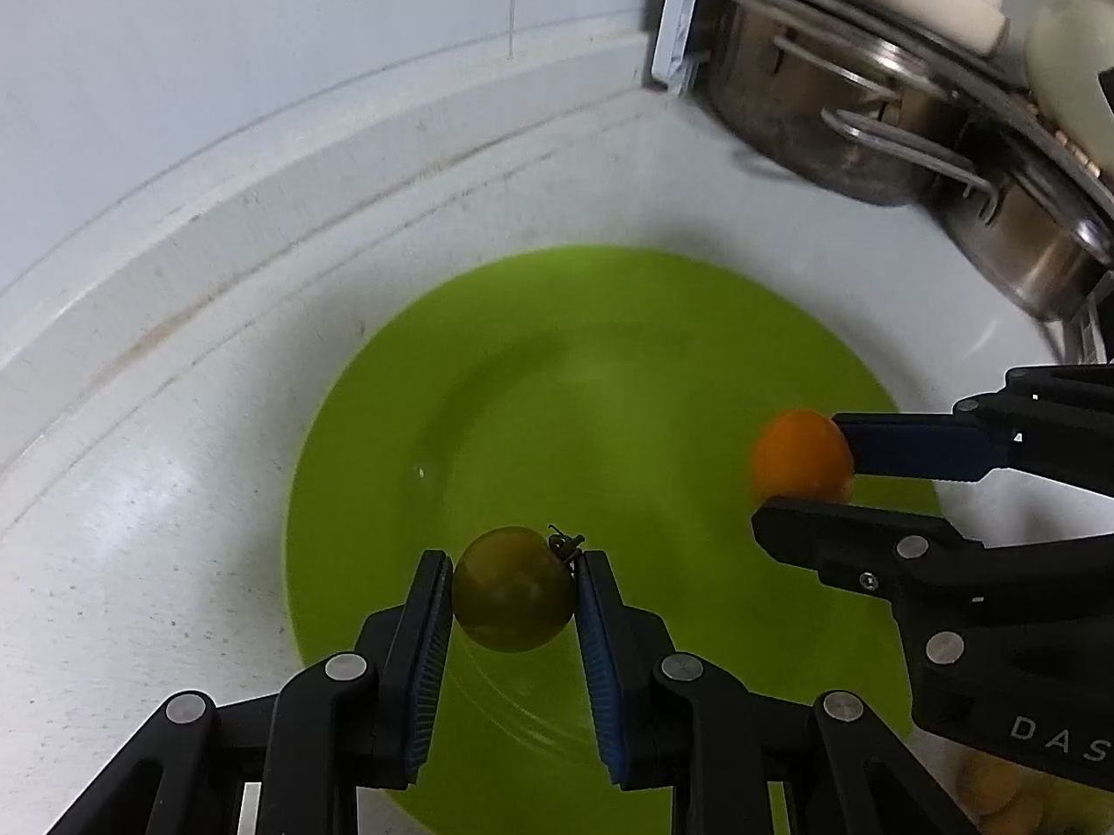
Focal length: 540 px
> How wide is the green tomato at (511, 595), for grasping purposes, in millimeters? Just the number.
26
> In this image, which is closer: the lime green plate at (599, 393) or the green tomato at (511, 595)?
green tomato
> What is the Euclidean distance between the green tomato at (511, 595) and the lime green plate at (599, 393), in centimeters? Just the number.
9.7
